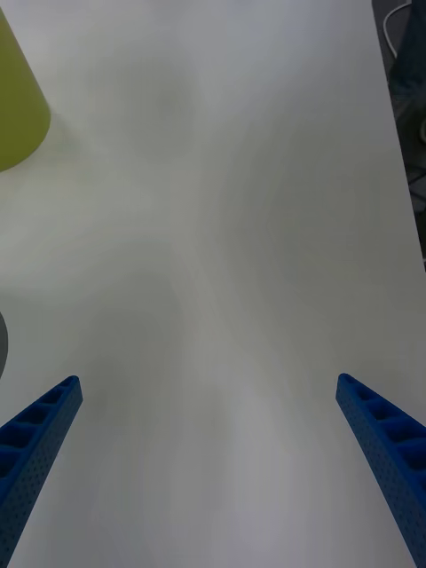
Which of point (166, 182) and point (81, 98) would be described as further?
point (81, 98)

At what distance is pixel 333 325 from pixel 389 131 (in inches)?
10.51

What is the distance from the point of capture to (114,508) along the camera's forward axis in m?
0.311

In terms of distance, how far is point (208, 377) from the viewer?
34.4 centimetres

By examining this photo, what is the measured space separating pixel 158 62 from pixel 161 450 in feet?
1.641

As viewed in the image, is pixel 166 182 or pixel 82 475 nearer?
pixel 82 475

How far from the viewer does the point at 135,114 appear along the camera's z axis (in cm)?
46.1

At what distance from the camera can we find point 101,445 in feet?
1.077

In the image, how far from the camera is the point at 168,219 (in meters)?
0.406

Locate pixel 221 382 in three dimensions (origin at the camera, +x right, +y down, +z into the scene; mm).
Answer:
(10, 94, 342)

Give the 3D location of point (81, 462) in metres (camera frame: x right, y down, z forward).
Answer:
(-0.122, 0.166, 0.324)

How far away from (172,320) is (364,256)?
0.220 meters

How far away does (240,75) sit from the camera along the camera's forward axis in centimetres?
47.6

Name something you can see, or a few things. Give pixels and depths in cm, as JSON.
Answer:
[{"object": "green bin", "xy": [15, 107], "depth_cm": 39.6}]

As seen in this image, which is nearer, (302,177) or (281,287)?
(281,287)

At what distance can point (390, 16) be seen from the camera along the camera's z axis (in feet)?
5.069

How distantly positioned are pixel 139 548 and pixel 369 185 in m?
0.441

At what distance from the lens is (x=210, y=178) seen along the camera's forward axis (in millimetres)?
422
